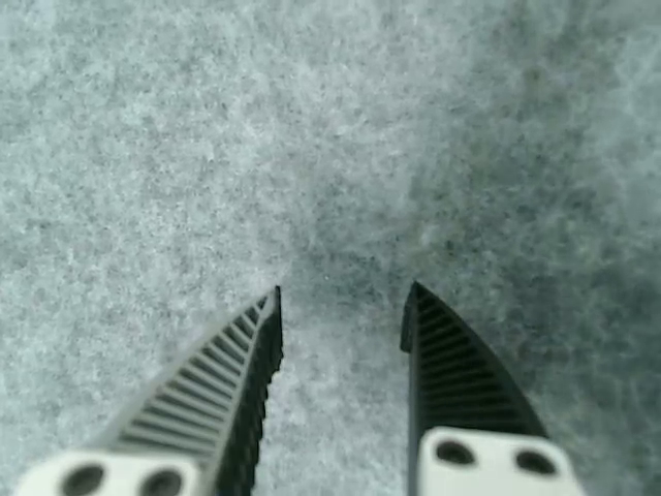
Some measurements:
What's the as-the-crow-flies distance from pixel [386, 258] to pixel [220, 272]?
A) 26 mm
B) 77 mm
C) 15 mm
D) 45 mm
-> D
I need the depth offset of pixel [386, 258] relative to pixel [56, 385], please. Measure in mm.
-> -24 mm.
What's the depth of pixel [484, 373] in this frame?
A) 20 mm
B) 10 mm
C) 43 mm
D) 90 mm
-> D
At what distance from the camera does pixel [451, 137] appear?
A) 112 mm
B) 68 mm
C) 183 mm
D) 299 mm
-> A
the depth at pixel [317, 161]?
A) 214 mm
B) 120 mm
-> B
